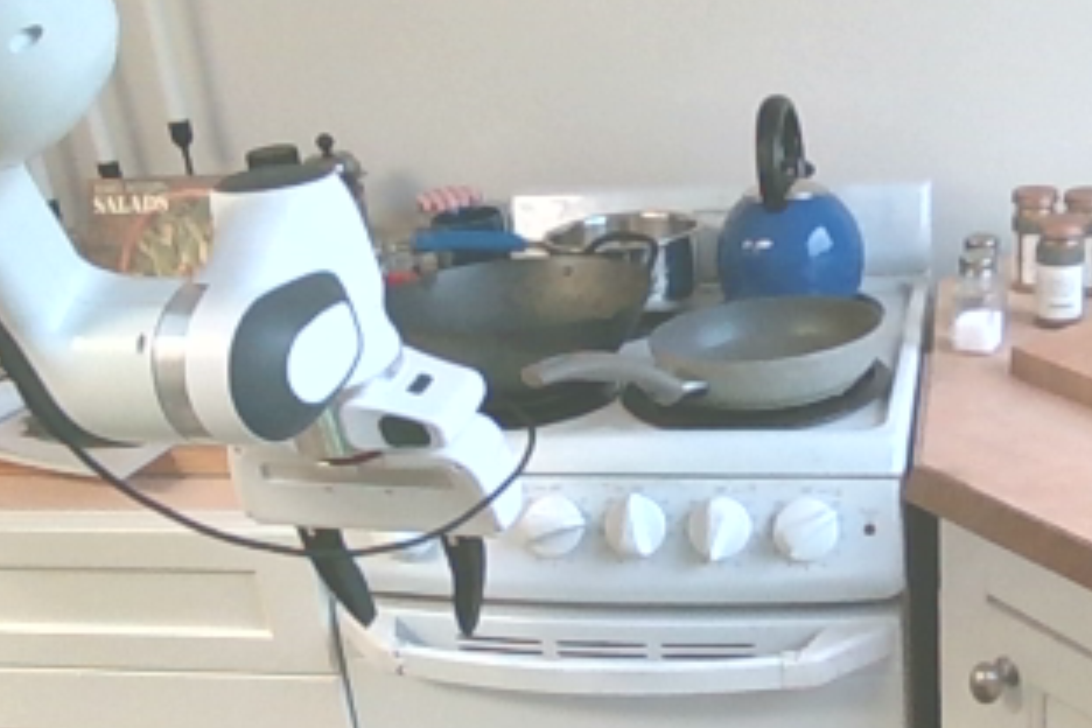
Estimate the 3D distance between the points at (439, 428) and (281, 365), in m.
0.129
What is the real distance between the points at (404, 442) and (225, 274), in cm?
15.8
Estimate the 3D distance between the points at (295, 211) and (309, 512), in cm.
24.4
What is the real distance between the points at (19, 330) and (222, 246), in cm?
11.4
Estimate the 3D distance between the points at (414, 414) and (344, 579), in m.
0.192
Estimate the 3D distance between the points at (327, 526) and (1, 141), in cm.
41.1
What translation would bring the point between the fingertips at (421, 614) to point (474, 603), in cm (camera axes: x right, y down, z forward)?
4.4, -1.2, -3.0
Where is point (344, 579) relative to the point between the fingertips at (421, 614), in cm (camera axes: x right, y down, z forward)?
-5.1, -2.8, -1.7
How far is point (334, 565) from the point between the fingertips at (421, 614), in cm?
7.2
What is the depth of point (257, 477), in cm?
93.3
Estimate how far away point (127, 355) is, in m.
0.744
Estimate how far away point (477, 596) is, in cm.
97.0
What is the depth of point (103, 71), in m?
0.606
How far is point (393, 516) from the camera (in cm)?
91.9
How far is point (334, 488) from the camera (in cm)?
91.9
